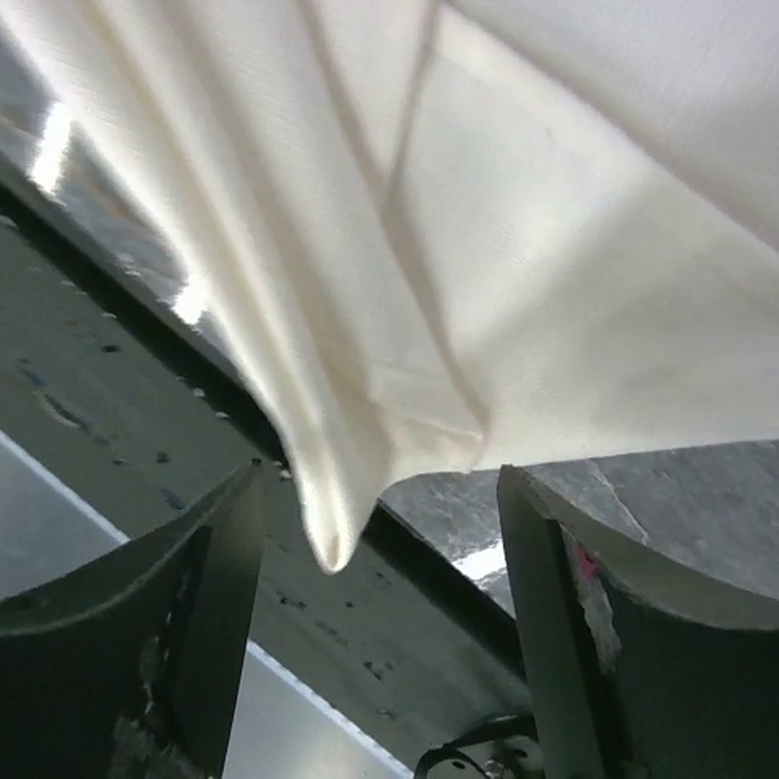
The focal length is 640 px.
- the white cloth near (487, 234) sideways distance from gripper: 2.7 cm right
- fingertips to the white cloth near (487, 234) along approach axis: 5.1 cm
